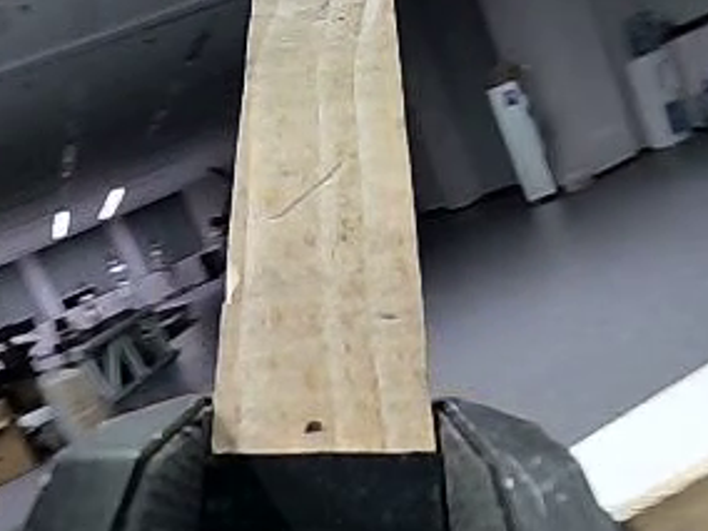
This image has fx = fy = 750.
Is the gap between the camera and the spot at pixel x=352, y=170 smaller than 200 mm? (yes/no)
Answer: Yes
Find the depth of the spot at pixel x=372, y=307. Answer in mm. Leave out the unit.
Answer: 103
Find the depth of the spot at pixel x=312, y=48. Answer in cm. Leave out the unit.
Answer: 13.7
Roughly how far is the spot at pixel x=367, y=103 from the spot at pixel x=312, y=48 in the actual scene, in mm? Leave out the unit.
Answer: 16
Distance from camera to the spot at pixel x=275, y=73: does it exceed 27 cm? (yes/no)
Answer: No
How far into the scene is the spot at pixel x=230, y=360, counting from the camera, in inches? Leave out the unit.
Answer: 3.9
